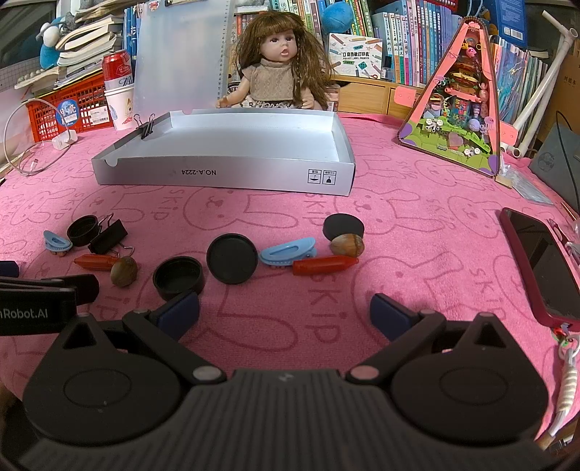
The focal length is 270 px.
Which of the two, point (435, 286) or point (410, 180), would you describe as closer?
point (435, 286)

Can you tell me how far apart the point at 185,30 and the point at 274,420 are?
0.626 m

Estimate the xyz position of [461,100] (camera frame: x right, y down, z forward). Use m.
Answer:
(0.274, -0.205, 0.323)

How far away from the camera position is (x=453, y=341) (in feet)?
0.254

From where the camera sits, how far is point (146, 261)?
0.594 feet

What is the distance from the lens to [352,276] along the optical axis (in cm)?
18.0

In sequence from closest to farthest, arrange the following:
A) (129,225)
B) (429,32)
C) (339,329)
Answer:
(339,329) < (129,225) < (429,32)

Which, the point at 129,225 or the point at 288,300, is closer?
the point at 288,300

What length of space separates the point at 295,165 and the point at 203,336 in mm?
169

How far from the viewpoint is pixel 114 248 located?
0.189m

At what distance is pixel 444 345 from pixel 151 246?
0.203 metres

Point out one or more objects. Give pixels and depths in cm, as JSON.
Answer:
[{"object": "binder clip", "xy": [145, 127], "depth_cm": 35.9}, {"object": "flat black disc", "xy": [343, 226], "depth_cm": 21.4}]

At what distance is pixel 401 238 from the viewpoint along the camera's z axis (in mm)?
214

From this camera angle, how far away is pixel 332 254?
0.647ft

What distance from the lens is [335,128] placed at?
394 millimetres

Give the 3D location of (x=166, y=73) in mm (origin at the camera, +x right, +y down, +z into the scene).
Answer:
(-251, -328, 453)

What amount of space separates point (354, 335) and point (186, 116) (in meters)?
0.451

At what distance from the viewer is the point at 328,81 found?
0.460 m
